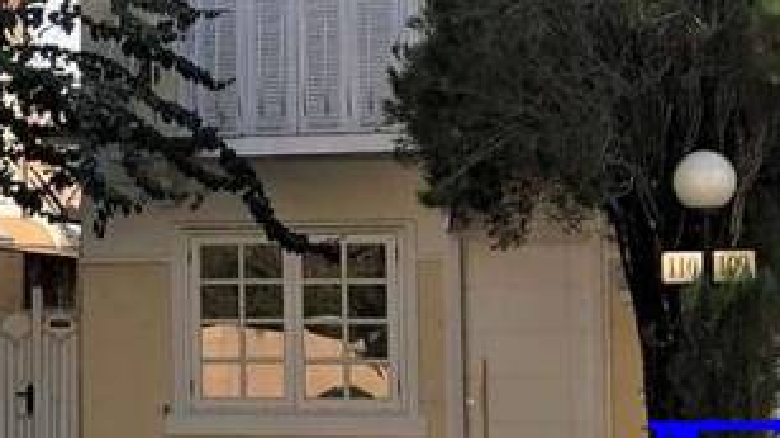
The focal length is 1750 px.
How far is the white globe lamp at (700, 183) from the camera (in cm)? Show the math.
Opposite edges: (671, 180), (738, 180)
Actual span ≈ 28.5 cm
Apparent span = 738 - 671 = 67 px
Distance from the camera = focal length * actual span / apparent span = 1750 * 28.5 / 67 = 744.4 cm
